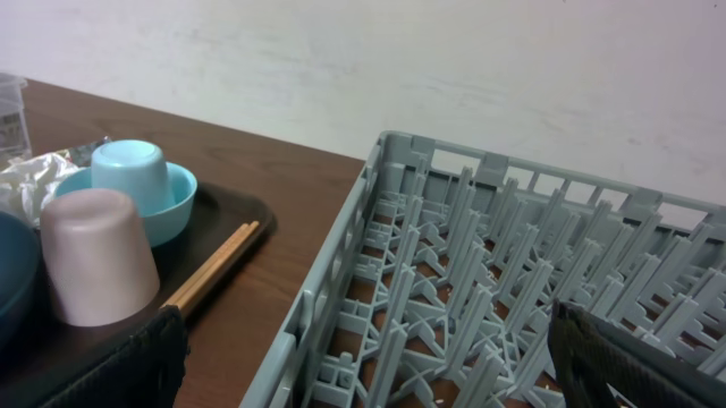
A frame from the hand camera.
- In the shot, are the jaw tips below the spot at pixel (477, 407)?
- No.
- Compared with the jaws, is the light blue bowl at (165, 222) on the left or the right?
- It's left for the light blue bowl at (165, 222).
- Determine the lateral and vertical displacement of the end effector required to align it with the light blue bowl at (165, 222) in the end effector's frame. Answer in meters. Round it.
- Move 0.18 m left and 0.09 m down.
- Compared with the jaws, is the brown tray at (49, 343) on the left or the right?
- It's left for the brown tray at (49, 343).
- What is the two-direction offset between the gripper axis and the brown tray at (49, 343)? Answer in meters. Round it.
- Shift 0.22 m left and 0.12 m down.
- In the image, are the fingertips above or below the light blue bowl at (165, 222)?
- In the image, the fingertips are below the light blue bowl at (165, 222).
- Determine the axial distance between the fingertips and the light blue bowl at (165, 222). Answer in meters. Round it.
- Estimated 0.23 m.
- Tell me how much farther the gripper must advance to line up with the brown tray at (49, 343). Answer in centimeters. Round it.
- 12 cm or so.
